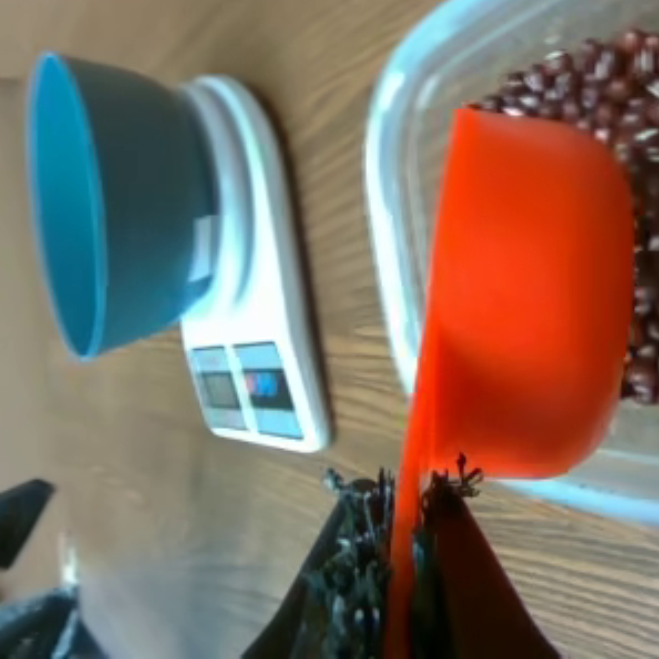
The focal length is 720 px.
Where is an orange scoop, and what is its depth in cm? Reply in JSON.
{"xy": [518, 291], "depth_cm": 10.4}
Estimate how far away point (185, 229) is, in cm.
35.9
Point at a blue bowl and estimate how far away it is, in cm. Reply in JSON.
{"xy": [118, 151], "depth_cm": 33.2}
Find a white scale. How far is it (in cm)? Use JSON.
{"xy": [245, 327], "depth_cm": 40.6}
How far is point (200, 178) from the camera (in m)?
0.37
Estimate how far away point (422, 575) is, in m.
0.07
